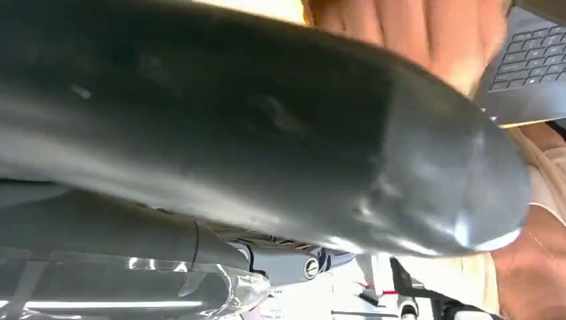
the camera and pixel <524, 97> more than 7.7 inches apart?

yes

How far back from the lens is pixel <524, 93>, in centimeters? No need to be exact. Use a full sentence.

In camera coordinates, pixel <524, 93> has a depth of 43 centimeters.

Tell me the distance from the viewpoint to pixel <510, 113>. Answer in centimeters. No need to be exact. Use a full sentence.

The camera sees pixel <510, 113> at a depth of 48 centimeters.

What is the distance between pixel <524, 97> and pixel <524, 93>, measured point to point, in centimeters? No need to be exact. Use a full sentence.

The Euclidean distance from pixel <524, 97> to pixel <524, 93> measures 1 centimeter.

